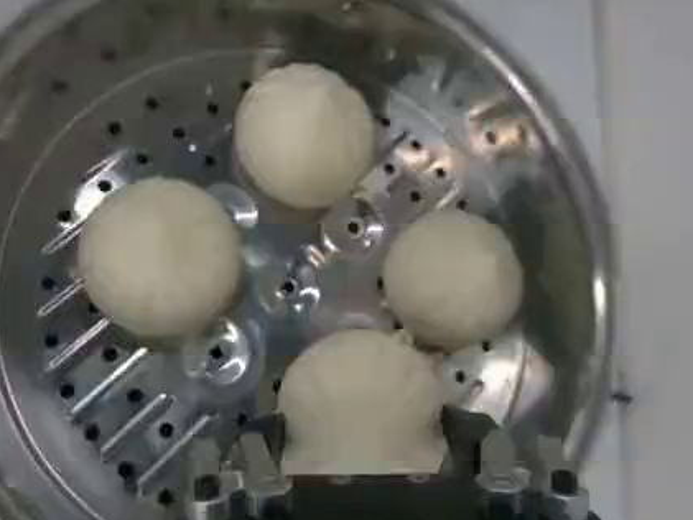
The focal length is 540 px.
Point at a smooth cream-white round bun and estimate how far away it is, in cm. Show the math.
Position in the image: (302, 116)
Edge pixels: (244, 97), (363, 173)
Size in the image = sqrt((363 - 244)^2 + (173 - 97)^2) = 141 px
Real size ≈ 7.1 cm
Depth = focal length * real size / size in the image = 540 * 7.1 / 141 = 27.2 cm
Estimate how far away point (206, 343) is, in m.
0.27
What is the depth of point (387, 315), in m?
0.30
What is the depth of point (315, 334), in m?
0.29
